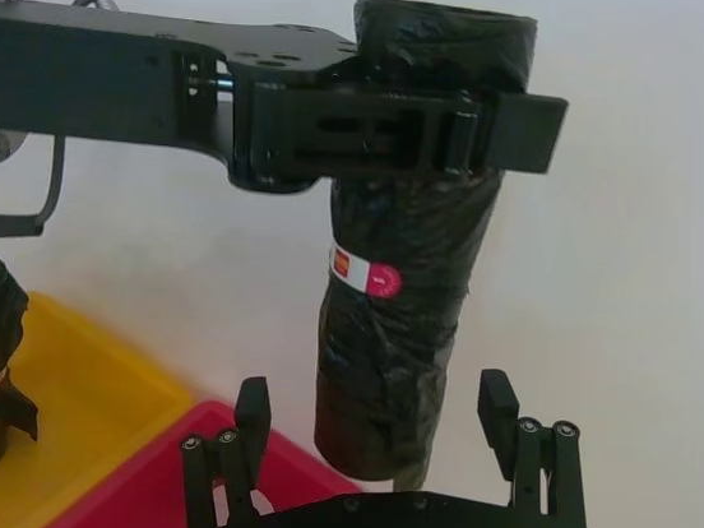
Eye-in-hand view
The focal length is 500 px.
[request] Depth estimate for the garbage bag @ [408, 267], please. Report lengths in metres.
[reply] Depth: 0.136 metres.
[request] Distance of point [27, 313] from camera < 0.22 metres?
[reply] No.
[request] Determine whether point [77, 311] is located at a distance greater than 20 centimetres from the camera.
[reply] Yes.
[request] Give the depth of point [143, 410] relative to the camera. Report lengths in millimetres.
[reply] Roughly 387 millimetres.
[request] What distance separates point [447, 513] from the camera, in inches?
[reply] Close to 4.2 inches.
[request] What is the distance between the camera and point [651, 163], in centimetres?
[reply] Estimated at 23.3 centimetres.
